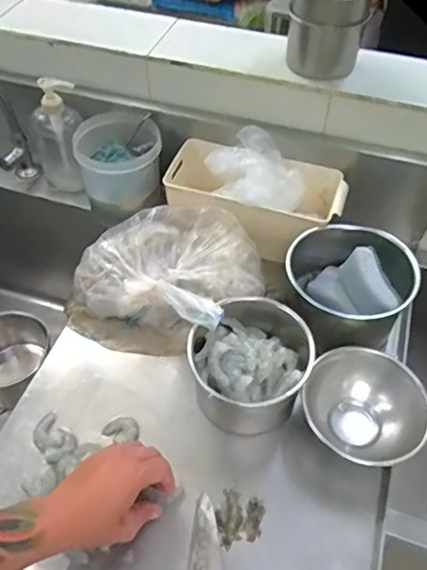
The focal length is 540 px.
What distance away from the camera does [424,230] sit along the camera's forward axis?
89.2 cm

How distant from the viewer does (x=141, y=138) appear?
0.90 metres

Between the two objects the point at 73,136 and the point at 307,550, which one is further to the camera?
the point at 73,136

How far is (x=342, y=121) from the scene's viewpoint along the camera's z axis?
2.741ft

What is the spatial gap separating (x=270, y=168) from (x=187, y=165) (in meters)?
0.18

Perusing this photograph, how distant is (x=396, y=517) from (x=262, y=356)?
38.4 cm

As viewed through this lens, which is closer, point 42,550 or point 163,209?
point 42,550

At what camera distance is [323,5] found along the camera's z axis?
0.75 metres

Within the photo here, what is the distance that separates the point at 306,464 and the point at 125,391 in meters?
0.27

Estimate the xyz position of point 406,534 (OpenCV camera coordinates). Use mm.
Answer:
(291, 377, 822)

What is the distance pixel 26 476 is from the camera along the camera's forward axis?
690mm

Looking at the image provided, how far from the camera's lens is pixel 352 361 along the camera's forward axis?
68.3cm

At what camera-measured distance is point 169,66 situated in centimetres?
85.8

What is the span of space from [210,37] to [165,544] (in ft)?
2.57

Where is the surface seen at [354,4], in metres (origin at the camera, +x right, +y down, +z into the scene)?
(0.193, -0.385, 0.730)

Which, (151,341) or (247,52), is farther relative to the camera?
(247,52)

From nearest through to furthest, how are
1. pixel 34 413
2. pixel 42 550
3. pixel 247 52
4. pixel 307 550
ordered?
pixel 42 550 < pixel 307 550 < pixel 34 413 < pixel 247 52

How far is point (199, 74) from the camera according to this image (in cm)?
84.7

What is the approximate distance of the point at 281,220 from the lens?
32.00 inches

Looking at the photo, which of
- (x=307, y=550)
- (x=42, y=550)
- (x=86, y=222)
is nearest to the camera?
(x=42, y=550)

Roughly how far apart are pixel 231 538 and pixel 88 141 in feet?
2.15

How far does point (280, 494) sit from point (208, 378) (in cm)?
16.9

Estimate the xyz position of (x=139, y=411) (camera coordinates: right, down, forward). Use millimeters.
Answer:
(-102, 174, 739)
